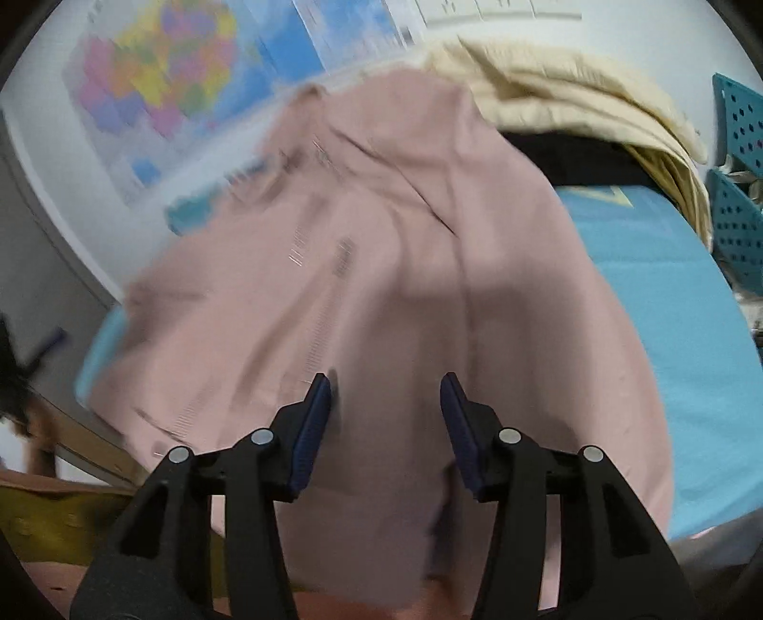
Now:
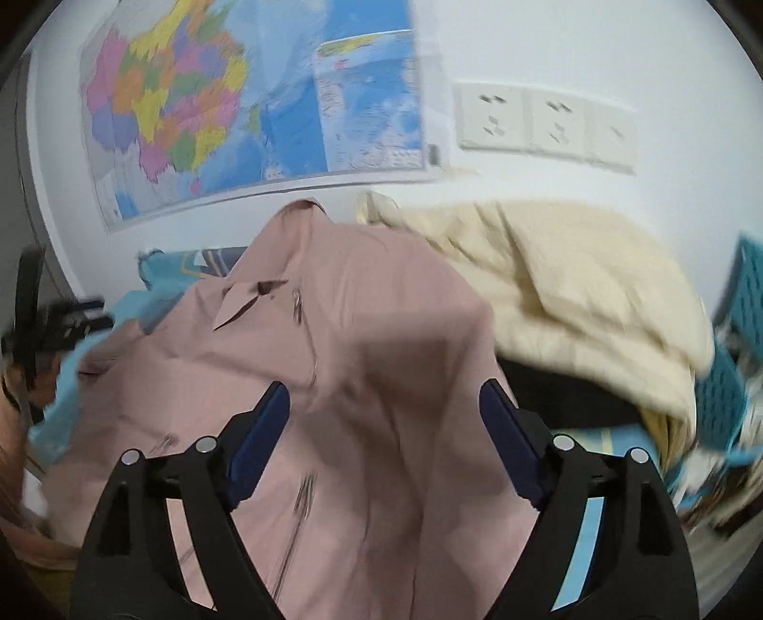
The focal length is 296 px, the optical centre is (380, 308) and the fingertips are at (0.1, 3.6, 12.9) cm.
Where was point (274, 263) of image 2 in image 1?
[294, 138]
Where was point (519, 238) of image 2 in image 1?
[477, 48]
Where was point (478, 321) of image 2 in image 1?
[457, 95]
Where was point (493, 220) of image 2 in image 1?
[458, 49]
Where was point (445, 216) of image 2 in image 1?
[423, 62]
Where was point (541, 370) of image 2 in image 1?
[530, 133]
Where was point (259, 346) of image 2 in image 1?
[295, 206]
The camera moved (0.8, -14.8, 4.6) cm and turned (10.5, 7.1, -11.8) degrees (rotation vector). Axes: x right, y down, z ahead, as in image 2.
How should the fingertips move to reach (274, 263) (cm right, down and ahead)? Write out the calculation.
Same point in image 1: (294, 138)
Lens distortion: too large to triangulate
Depth by eye ≈ 32.5 cm
Right of the camera ≈ -12.4 cm
Down from the camera ≈ -5.2 cm
Offset = (right, down, depth) − fingertips = (-12.4, -5.2, 32.5) − (0.1, 3.6, 12.9) = (-12.5, -8.8, 19.6) cm
If I closed now, would that point be between the fingertips? no
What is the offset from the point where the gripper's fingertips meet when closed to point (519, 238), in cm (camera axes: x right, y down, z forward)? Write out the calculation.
Same point in image 1: (477, 48)
Lens distortion: too large to triangulate
Depth by eye ≈ 21.6 cm
Right of the camera ≈ 11.2 cm
Down from the camera ≈ -5.7 cm
Offset = (right, down, depth) − fingertips = (11.2, -5.7, 21.6) − (0.1, 3.6, 12.9) = (11.1, -9.3, 8.7) cm
If I closed now, would that point be between the fingertips? no
